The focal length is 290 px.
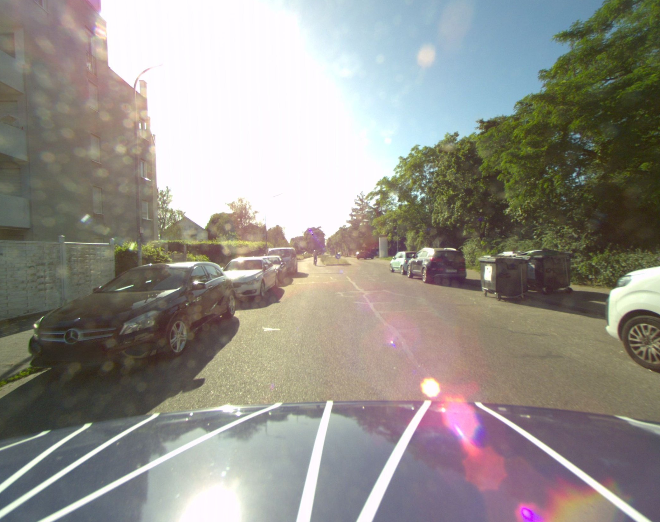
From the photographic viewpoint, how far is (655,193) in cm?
727

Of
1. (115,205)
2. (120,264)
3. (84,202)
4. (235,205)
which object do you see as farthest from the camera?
(235,205)

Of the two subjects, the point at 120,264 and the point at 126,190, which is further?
the point at 126,190

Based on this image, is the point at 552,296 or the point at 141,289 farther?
the point at 552,296

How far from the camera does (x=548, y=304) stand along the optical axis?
8169 mm

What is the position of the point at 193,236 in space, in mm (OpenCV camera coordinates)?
(-33792, -6175, 71720)

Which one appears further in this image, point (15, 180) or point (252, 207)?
point (252, 207)

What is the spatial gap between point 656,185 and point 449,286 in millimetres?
6965

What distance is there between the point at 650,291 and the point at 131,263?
1306cm

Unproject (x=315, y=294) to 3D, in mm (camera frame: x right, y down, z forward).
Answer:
(-566, 1295, 11375)

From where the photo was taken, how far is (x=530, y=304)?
8677 millimetres

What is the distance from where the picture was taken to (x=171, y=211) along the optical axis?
52928 millimetres

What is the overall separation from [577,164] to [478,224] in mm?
11960

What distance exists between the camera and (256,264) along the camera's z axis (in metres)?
11.0

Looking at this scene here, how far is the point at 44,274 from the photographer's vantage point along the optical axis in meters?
7.64

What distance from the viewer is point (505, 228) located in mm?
18119

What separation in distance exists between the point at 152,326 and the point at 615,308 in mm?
6382

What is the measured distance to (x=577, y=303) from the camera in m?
7.98

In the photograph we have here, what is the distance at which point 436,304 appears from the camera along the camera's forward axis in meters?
8.58

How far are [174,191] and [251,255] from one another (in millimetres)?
36112

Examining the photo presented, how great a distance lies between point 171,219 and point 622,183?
58.6m

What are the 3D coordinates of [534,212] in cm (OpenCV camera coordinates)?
(919, -215, 1294)

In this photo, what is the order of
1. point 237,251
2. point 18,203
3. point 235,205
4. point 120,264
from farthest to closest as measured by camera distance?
point 235,205, point 237,251, point 18,203, point 120,264
